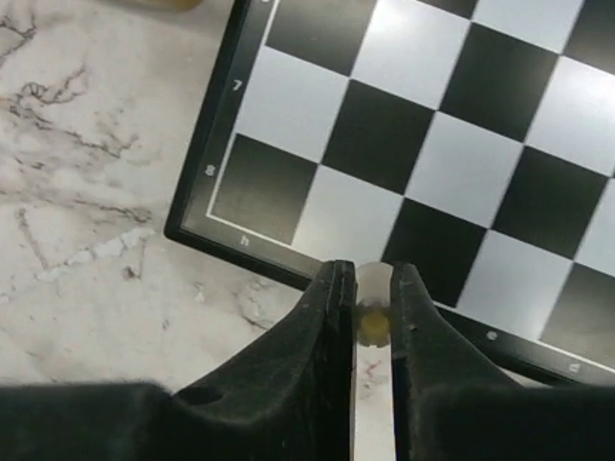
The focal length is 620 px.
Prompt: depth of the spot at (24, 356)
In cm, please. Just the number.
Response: 28.0

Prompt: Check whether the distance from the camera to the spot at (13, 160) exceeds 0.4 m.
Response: no

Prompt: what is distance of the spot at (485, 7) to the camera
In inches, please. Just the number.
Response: 7.6

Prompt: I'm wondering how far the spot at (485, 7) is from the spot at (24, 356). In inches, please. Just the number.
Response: 9.1

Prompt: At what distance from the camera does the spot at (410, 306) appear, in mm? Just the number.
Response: 111

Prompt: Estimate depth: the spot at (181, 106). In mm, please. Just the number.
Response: 241

